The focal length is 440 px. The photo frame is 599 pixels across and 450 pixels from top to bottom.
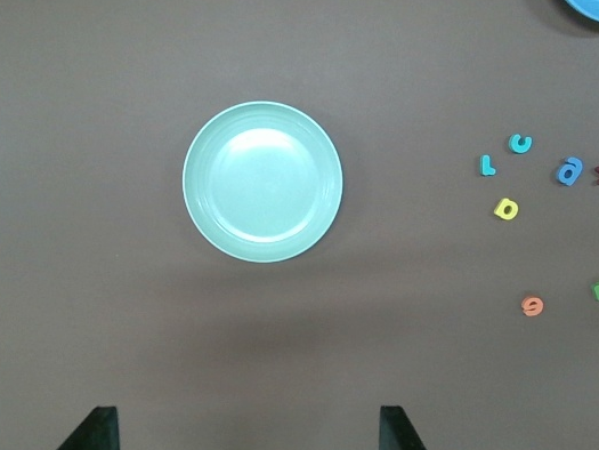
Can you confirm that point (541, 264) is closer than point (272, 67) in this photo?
No

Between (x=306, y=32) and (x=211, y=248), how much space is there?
0.294 metres

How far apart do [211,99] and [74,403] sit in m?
0.468

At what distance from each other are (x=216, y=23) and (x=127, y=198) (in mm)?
245

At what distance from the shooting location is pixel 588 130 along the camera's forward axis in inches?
22.57

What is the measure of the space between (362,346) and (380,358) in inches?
1.20

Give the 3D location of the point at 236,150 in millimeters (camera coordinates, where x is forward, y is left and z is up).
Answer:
(559, 79, 94)

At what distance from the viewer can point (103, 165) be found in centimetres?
56.3

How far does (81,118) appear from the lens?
0.555m

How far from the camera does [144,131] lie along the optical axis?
22.01 inches

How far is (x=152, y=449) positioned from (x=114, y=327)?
0.634 ft

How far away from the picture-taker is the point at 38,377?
600mm

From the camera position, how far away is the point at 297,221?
57.1 centimetres

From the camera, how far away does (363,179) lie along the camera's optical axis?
574 millimetres

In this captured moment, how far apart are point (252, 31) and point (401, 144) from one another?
22.9cm

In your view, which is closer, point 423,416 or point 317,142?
point 317,142

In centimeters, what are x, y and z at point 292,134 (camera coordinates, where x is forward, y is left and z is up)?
(55.6, 0.9, 11.2)

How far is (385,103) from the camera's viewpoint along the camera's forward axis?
1.844 ft

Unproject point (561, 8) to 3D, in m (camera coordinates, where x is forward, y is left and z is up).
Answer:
(0.553, -0.312, 0.257)

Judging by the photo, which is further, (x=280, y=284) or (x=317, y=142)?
(x=280, y=284)

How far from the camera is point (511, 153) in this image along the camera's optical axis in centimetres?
57.5
